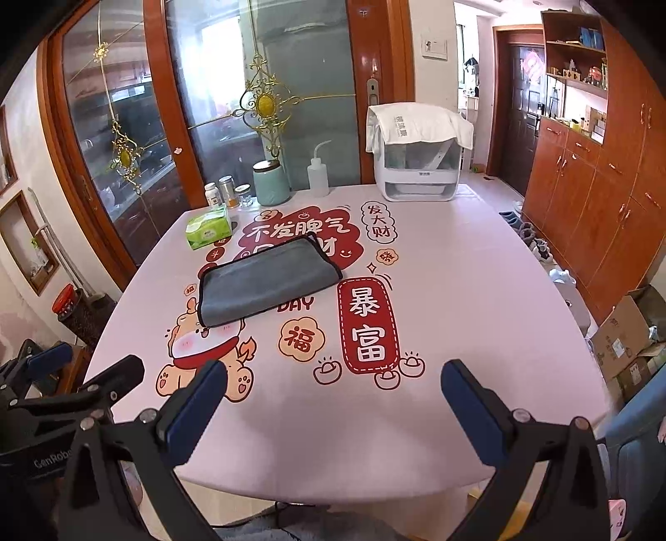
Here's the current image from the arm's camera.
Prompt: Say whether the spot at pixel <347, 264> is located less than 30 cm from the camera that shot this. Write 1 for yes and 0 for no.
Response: 0

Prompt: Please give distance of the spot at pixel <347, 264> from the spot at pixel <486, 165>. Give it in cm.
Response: Around 336.8 cm.

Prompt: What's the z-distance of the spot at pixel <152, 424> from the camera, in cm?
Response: That's 6.1 cm.

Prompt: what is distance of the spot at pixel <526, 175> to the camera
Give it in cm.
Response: I'd estimate 209.3 cm.

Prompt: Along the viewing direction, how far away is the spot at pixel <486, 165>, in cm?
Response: It's roughly 271.4 cm from the lens.

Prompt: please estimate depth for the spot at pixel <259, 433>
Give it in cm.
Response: Somewhere near 31.7 cm.

